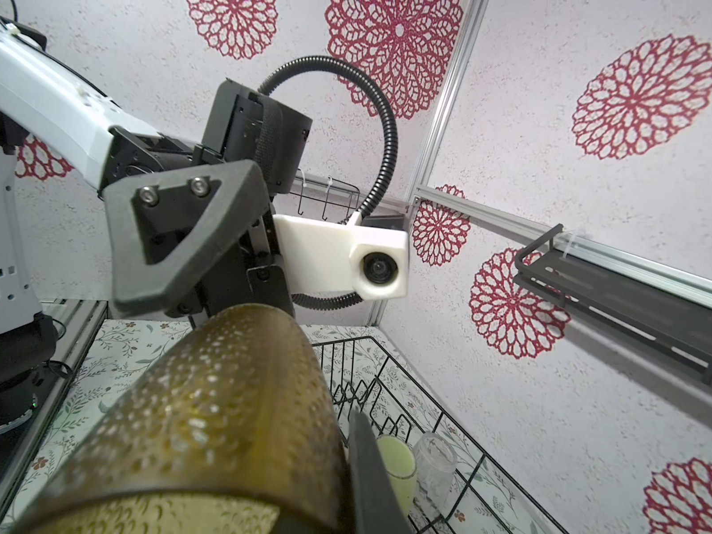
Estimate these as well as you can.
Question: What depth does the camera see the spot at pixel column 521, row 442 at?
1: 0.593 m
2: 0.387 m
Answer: 1

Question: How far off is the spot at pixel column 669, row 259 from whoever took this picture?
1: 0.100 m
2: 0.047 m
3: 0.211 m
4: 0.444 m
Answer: 4

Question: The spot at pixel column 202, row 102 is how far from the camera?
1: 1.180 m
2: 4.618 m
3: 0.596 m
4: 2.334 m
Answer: 3

